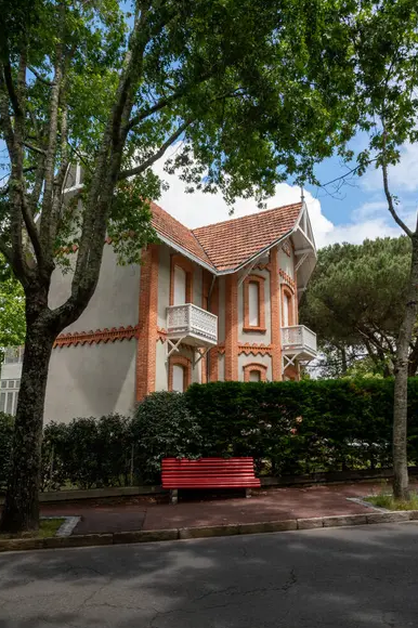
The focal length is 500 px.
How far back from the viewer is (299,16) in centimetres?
873

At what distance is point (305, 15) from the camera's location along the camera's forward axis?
8.76 meters

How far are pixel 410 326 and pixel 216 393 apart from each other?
4.99 m

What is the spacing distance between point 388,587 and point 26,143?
978 cm

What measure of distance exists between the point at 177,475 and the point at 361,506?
4.06 m

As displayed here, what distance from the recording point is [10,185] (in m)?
8.91

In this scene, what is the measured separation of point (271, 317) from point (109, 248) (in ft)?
25.3

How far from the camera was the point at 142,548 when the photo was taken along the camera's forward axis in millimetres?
7359

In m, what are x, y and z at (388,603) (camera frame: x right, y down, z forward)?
(1.61, 2.61, 4.52)

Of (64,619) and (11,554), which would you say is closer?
(64,619)

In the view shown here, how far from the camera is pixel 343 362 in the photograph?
3819 cm

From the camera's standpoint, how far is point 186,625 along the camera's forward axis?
4.20 metres

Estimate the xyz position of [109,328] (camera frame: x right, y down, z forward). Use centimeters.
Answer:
(-364, 54, 1831)

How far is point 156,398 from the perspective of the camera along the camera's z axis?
12859mm

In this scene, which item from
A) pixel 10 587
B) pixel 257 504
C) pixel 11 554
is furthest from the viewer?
pixel 257 504

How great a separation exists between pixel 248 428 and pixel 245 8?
918 centimetres

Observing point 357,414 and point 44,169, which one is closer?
point 44,169

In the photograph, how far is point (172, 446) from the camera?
1195cm

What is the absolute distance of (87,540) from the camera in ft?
25.5

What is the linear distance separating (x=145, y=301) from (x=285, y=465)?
760 centimetres

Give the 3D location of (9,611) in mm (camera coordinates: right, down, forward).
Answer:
(-1859, 2765, 4659)

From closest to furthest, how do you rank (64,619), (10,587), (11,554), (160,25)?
(64,619) → (10,587) → (11,554) → (160,25)

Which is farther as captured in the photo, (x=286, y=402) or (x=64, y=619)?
(x=286, y=402)
